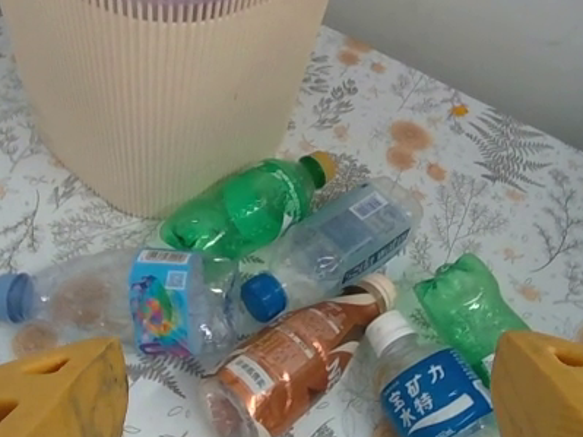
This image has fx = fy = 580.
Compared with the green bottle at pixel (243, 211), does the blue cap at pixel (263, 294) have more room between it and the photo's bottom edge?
No.

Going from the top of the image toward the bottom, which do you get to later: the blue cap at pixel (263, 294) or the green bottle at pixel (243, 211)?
The blue cap.

